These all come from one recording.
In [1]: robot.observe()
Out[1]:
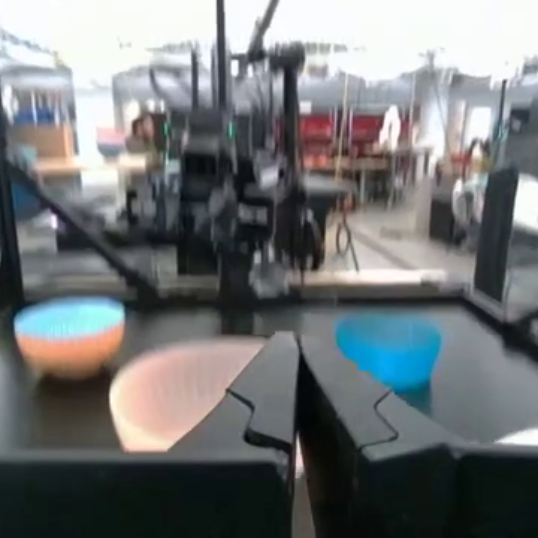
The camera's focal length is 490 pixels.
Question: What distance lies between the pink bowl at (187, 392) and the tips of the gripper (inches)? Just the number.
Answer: 13.6

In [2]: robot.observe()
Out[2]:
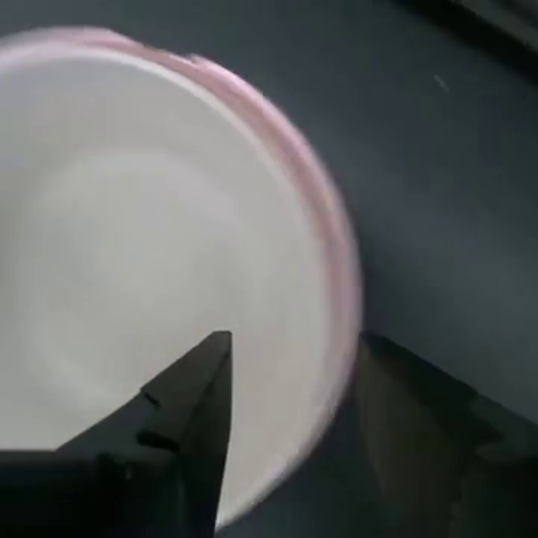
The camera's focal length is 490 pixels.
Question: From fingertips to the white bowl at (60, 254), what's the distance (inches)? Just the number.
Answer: 5.3

